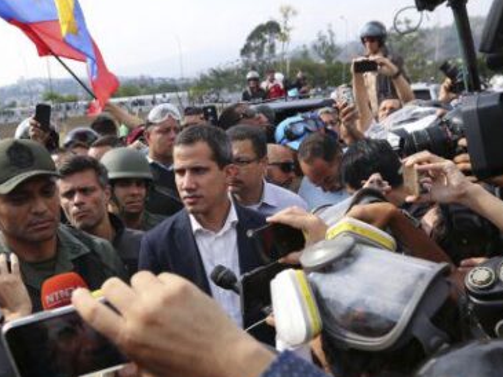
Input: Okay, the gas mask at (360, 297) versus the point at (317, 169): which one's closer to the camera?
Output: The gas mask at (360, 297)
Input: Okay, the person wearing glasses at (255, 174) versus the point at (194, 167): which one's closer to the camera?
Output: The point at (194, 167)
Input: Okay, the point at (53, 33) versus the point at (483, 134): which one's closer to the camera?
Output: The point at (483, 134)
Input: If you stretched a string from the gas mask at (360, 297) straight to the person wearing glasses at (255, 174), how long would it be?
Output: 6.8 feet
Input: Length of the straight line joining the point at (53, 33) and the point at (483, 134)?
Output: 12.1 feet
